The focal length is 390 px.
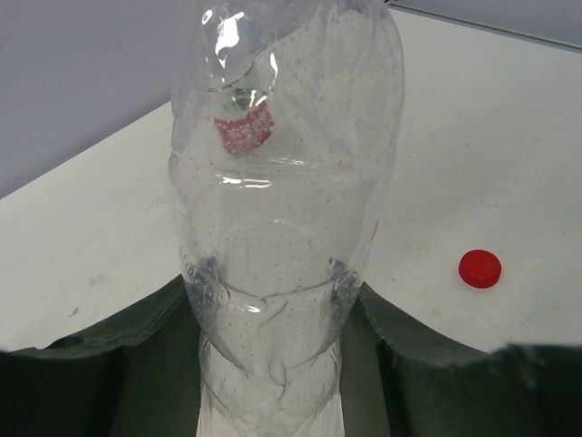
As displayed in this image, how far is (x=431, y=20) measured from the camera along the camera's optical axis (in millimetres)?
634

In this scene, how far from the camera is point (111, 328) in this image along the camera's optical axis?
0.268 ft

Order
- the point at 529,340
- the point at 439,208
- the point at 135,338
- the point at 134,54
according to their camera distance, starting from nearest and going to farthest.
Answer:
the point at 135,338 → the point at 529,340 → the point at 439,208 → the point at 134,54

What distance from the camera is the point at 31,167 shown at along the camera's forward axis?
1.860 feet

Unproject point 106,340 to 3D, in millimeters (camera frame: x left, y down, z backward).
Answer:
(35, 23, -73)

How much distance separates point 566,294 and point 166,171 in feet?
1.476

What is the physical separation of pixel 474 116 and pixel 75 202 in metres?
0.511

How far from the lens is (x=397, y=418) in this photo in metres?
0.060

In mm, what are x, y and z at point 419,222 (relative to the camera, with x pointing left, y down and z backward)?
(-124, 4, -379)

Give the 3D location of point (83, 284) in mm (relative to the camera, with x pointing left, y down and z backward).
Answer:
(224, 71, -418)

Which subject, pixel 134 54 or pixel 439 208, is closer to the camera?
pixel 439 208

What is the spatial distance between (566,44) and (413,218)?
0.417 m

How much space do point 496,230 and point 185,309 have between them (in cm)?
33.2

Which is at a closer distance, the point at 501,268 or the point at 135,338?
the point at 135,338

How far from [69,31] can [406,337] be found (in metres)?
0.595

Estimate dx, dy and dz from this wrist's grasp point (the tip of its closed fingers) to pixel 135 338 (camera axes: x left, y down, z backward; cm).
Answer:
(2.4, 0.4, 7.4)

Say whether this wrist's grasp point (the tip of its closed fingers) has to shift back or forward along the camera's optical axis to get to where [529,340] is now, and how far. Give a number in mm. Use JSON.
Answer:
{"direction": "forward", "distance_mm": 140}

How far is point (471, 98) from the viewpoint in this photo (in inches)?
19.07

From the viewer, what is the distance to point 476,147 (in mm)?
428

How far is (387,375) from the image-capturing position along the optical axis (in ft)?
0.210

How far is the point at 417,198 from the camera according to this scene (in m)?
0.400

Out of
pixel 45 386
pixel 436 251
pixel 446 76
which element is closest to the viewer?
pixel 45 386

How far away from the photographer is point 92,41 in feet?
1.743

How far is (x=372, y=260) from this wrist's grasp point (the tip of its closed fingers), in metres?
0.229

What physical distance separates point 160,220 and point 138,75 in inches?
10.68

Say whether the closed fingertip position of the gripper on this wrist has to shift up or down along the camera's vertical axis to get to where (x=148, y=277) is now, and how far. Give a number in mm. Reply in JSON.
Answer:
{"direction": "down", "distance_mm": 42}
